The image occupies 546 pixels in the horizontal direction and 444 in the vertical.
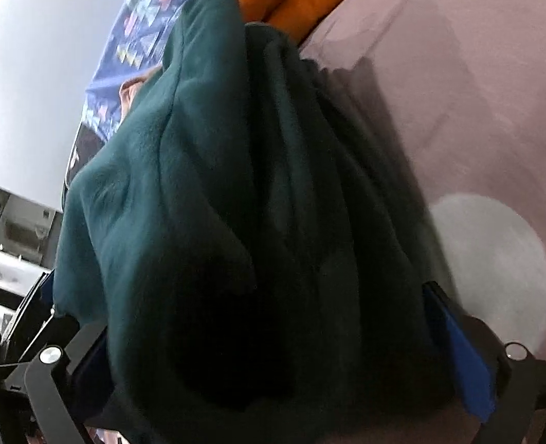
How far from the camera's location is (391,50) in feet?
0.471

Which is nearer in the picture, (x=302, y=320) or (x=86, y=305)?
(x=302, y=320)

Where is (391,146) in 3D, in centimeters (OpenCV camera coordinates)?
(5.3, -3.4, 13.2)

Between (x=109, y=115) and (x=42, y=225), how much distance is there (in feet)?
10.963

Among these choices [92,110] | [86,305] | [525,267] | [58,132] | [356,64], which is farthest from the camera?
[58,132]

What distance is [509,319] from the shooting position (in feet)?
0.241

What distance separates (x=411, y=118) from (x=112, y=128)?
1.373 meters

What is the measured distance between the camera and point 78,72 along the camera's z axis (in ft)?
3.867

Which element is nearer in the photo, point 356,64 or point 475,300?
point 475,300

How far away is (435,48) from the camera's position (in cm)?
11.8

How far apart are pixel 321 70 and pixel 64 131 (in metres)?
1.720

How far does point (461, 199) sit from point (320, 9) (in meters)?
0.214

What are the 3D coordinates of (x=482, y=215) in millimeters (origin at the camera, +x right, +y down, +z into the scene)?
(70, -1, 89)

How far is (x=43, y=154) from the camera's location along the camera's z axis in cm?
149.6

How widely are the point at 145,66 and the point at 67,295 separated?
3.850 ft

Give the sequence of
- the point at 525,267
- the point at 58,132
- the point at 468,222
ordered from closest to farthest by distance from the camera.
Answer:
the point at 525,267 → the point at 468,222 → the point at 58,132

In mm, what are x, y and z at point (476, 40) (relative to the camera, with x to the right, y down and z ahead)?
(88, -77, 98)

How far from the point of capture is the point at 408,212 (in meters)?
0.118

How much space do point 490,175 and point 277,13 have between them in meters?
0.236

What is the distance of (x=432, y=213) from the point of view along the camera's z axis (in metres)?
0.108

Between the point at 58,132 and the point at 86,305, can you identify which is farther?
the point at 58,132

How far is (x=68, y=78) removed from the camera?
1.187 meters

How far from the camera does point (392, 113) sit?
13.5cm
